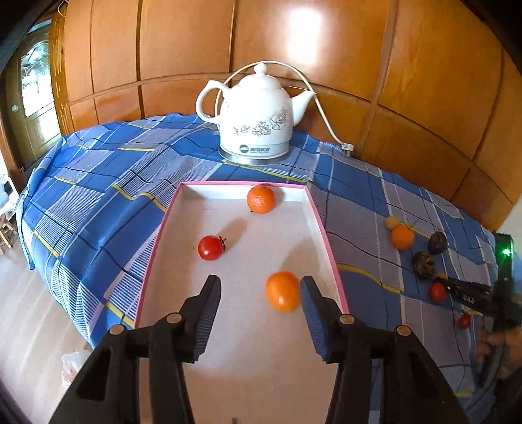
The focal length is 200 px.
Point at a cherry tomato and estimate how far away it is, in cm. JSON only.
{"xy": [211, 247], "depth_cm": 20.7}
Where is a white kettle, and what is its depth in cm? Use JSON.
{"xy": [257, 114], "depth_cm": 30.6}
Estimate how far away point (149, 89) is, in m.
0.505
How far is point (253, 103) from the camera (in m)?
0.299
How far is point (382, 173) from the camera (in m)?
0.434
